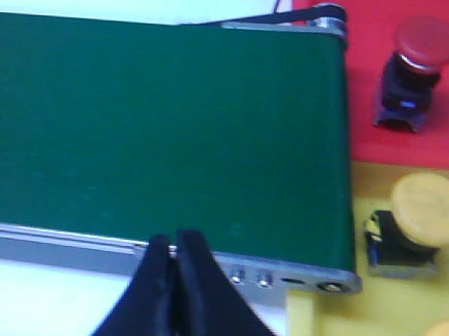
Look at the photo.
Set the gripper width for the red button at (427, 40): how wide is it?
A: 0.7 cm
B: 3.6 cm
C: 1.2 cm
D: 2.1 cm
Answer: B
